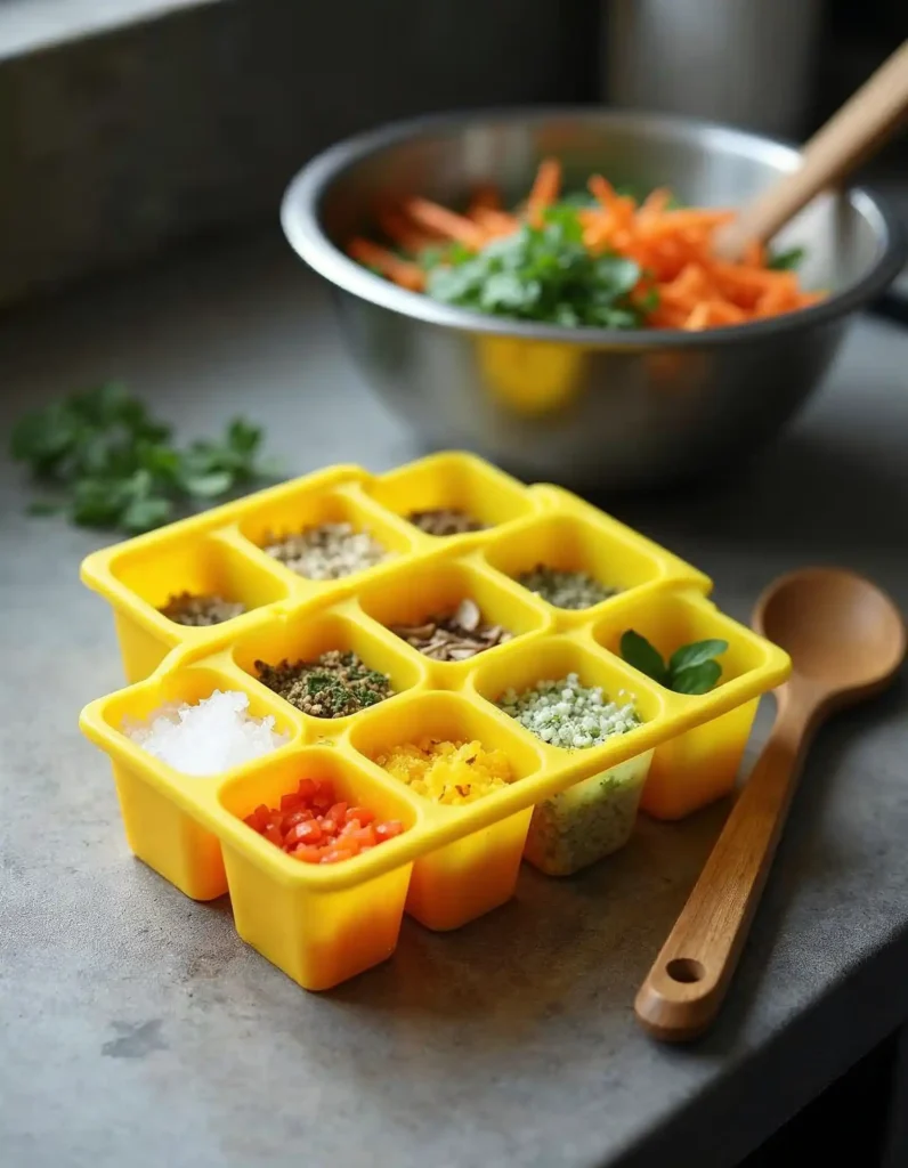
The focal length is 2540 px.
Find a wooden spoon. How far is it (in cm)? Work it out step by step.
Pixel: (744, 852)
Opposite edges: (666, 1040), (856, 578)
Size in pixels = sqrt((856 - 666)^2 + (1040 - 578)^2) = 500 px
Physical size ≈ 14.3 cm
Depth = focal length * physical size / size in pixels = 2540 * 14.3 / 500 = 72.6 cm
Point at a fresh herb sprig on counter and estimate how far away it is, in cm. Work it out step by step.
Pixel: (130, 461)
Opposite edges: (10, 449), (273, 476)
Size in pixels = sqrt((273 - 10)^2 + (476 - 449)^2) = 264 px
Physical size ≈ 8.9 cm
Depth = focal length * physical size / size in pixels = 2540 * 8.9 / 264 = 85.6 cm
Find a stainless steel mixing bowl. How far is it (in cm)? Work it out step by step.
Pixel: (562, 367)
Opposite edges: (296, 250), (843, 334)
Size in pixels = sqrt((843 - 296)^2 + (334 - 250)^2) = 553 px
Physical size ≈ 18.0 cm
Depth = focal length * physical size / size in pixels = 2540 * 18.0 / 553 = 82.7 cm
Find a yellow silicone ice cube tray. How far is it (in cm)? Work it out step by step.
Pixel: (420, 704)
Opposite edges: (92, 739), (781, 651)
Size in pixels = sqrt((781 - 92)^2 + (739 - 651)^2) = 695 px
Physical size ≈ 19.5 cm
Depth = focal length * physical size / size in pixels = 2540 * 19.5 / 695 = 71.3 cm
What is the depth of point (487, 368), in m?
0.807
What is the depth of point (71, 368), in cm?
93.4
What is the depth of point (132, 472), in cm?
85.8
